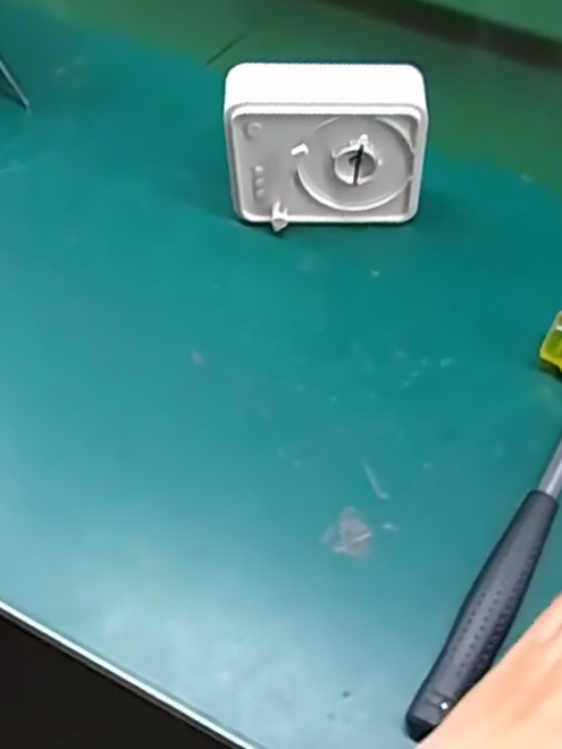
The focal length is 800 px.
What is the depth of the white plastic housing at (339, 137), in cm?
52.7
